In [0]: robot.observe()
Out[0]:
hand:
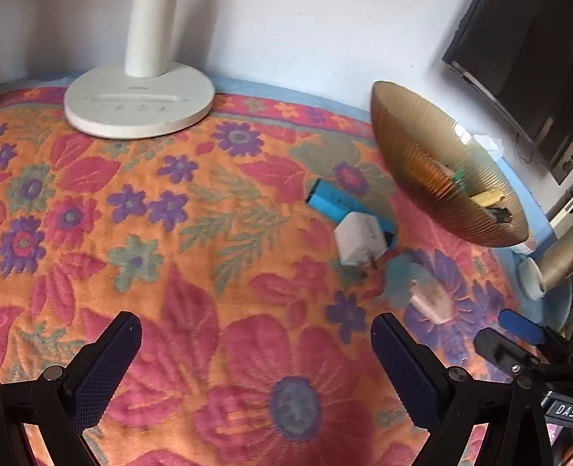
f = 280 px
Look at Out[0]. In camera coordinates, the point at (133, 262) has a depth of 13.8cm.
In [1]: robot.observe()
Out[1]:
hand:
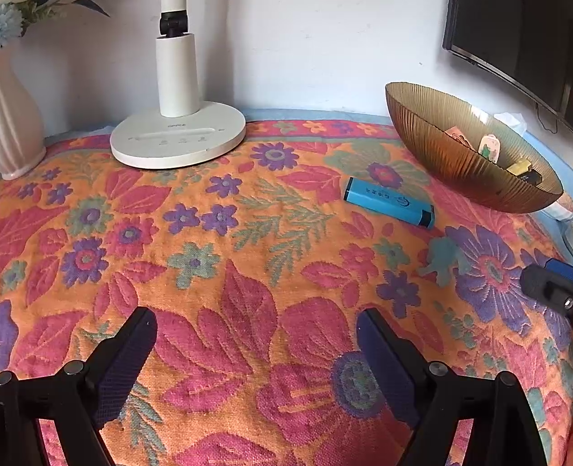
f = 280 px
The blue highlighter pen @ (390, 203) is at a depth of 21.8cm.
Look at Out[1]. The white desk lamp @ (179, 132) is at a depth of 26.5cm.
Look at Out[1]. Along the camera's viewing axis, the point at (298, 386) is 12.0cm out.
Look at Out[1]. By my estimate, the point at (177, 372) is 11.6cm from the camera.
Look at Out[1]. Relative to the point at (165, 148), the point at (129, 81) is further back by 7.1cm.
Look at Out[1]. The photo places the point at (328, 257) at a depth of 18.4cm.
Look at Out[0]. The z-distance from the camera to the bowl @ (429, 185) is 22.1cm.
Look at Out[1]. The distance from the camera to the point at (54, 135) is 28.7cm.
